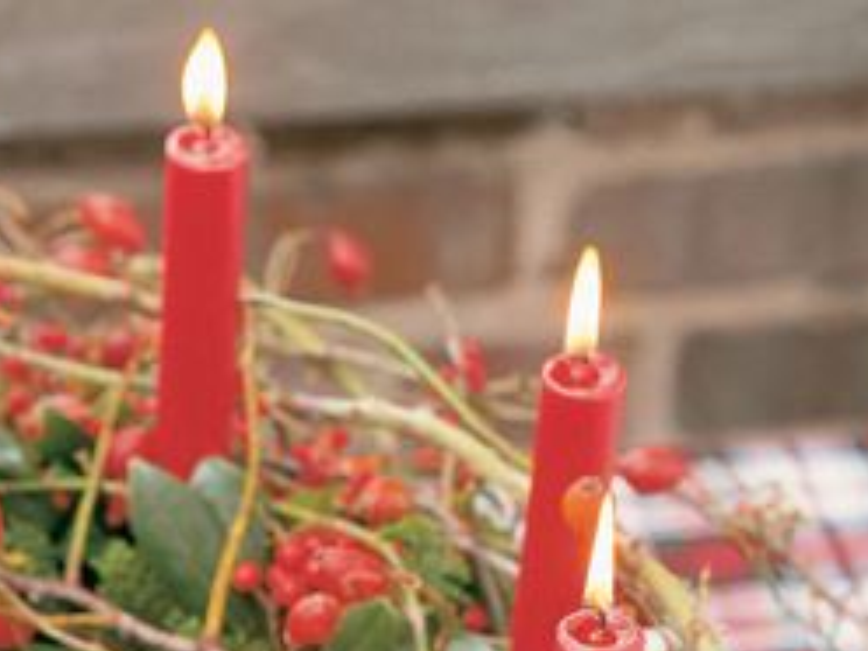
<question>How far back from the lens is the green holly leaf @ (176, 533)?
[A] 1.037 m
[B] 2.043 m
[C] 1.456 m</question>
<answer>[C] 1.456 m</answer>
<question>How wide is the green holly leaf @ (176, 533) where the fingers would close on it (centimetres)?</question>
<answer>2.4 cm.</answer>
